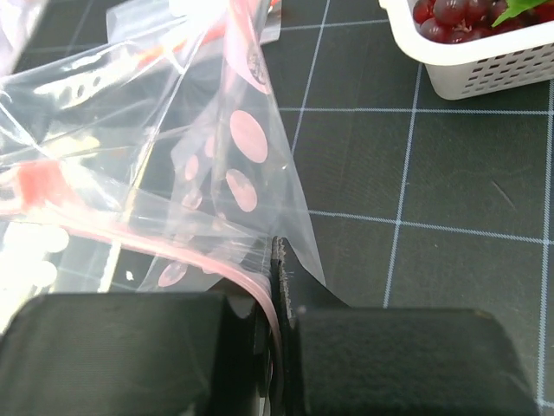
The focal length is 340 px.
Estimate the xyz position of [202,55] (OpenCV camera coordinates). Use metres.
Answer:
(-0.097, -0.195, 0.431)

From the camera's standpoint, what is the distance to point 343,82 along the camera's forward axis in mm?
343

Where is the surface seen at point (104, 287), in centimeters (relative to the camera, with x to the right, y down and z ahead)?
(-18.7, 8.5, 36.2)

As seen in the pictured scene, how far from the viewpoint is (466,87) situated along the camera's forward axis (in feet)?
0.870

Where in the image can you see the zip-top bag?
[235,147]

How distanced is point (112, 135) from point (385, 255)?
37.1 centimetres

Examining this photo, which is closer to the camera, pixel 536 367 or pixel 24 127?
pixel 536 367

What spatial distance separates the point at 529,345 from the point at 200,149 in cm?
34.7

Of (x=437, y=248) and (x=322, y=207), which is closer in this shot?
(x=437, y=248)

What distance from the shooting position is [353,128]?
323mm

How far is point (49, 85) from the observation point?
521mm

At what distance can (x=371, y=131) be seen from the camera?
31.7 centimetres

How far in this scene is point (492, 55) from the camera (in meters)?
0.196

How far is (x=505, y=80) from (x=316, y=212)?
0.597 feet

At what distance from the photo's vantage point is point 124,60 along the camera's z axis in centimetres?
47.5

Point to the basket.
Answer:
(485, 65)

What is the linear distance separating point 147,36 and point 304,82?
25.6 centimetres

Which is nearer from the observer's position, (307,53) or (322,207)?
(322,207)

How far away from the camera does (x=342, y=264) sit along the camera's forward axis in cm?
28.8
